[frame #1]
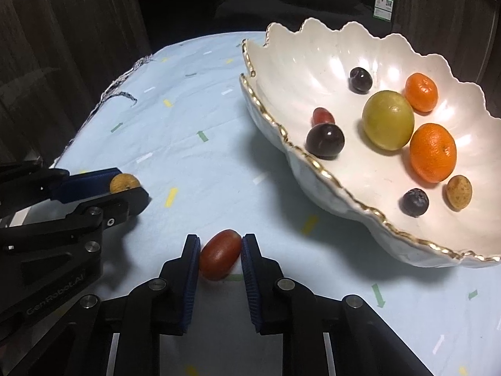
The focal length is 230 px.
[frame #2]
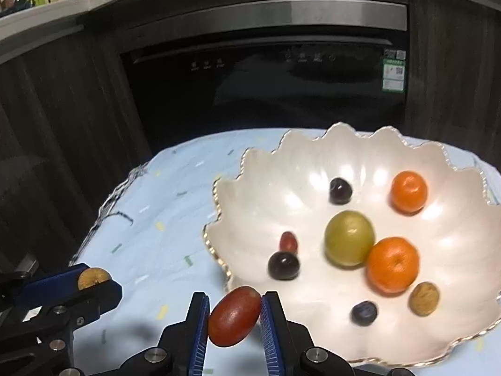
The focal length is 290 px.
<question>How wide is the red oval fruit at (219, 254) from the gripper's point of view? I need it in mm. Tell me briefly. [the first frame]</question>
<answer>Maybe 19mm.</answer>
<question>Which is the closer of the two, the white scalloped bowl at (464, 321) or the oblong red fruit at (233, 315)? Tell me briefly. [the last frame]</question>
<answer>The oblong red fruit, by the look of it.</answer>
